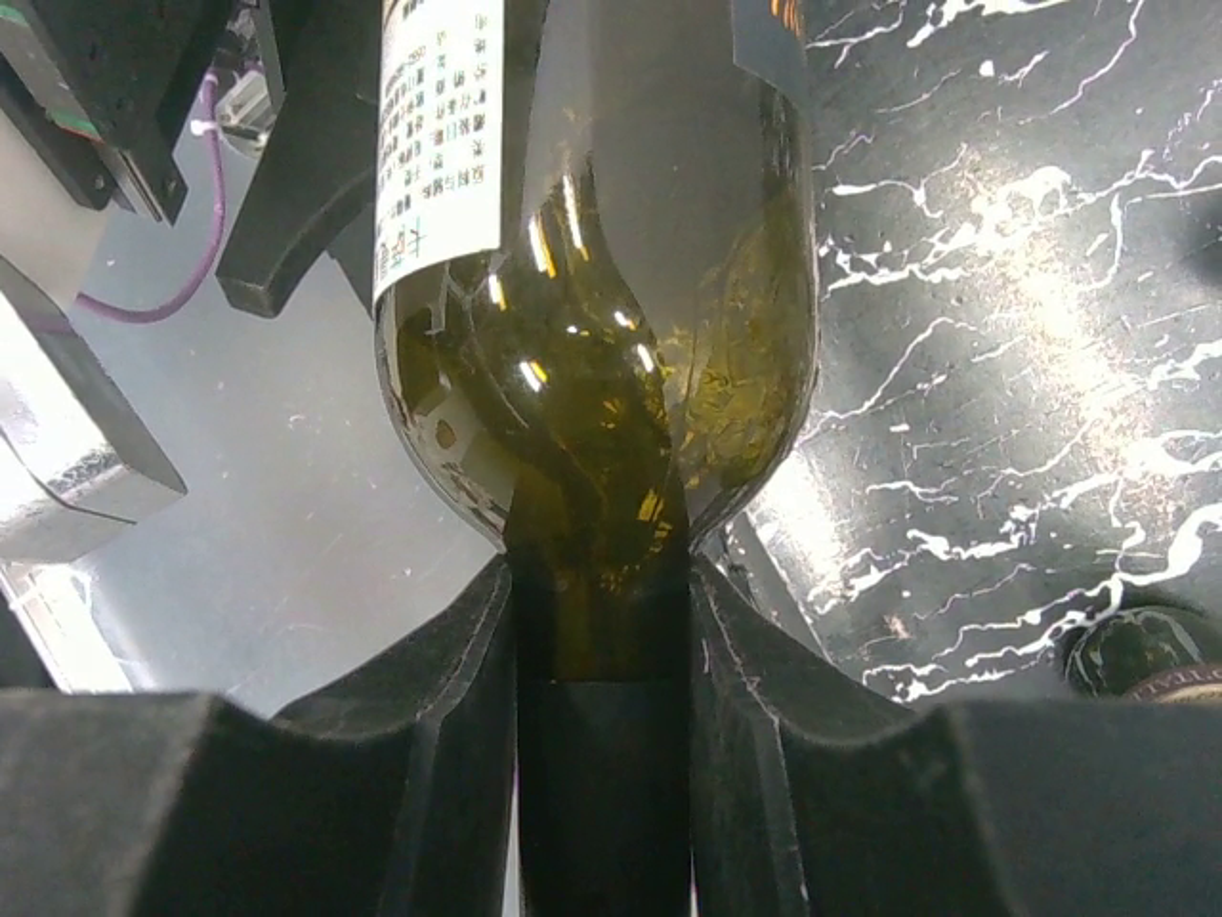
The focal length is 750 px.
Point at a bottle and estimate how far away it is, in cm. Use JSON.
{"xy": [596, 243], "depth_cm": 9.9}
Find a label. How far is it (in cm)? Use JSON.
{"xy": [443, 46], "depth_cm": 10.6}
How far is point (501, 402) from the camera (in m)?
0.106
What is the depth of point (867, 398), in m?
0.374
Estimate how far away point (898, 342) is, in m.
0.363
